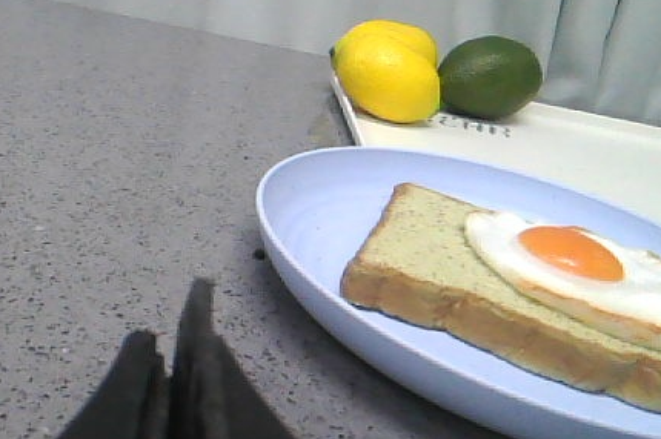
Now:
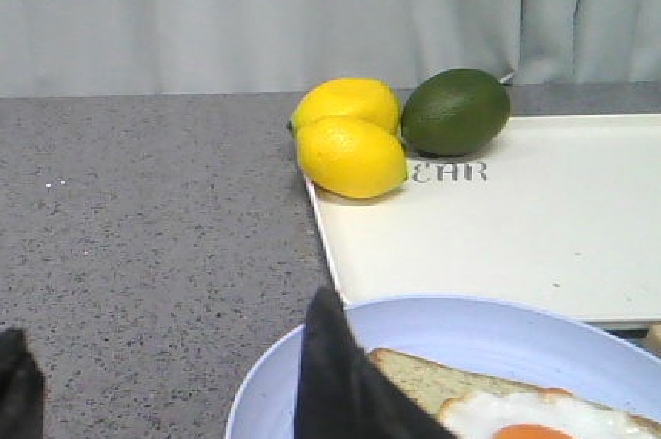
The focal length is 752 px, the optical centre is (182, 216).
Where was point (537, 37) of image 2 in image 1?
[567, 51]
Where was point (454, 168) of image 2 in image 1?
[479, 125]
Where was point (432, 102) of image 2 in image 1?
[471, 56]
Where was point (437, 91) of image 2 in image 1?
[477, 48]
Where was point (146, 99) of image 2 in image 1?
[188, 31]
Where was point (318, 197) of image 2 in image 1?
[351, 108]
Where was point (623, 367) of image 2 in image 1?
[641, 239]
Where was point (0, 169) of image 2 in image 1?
[43, 37]
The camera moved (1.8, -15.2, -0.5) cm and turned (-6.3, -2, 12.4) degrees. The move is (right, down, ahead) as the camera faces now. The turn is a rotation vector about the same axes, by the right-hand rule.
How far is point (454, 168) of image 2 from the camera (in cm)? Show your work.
In image 1: (479, 125)
Lens distortion: small
Corrected for the turn = (479, 125) rotated by (6.3, 2, -12.4) degrees = (481, -29)
Parallax in y = -29 - 168 = -197 px
Pixels from centre = -29 - 216 = -245 px
Depth = (focal length × move down - pixels from centre × move ahead) / parallax = (752 × (-15.2) - (-245) × (-0.5)) / (-197) = (-11430.4 - 122.5) / (-197) = -11552.9 / (-197) = 58.6 cm
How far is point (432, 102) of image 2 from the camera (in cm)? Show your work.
In image 1: (471, 56)
Lens distortion: small
Corrected for the turn = (471, 56) rotated by (6.3, 2, -12.4) degrees = (460, -100)
Parallax in y = -100 - 102 = -202 px
Pixels from centre = -100 - 216 = -316 px
Depth = (focal length × move down - pixels from centre × move ahead) / parallax = (752 × (-15.2) - (-316) × (-0.5)) / (-202) = (-11430.4 - 158) / (-202) = -11588.4 / (-202) = 57.4 cm
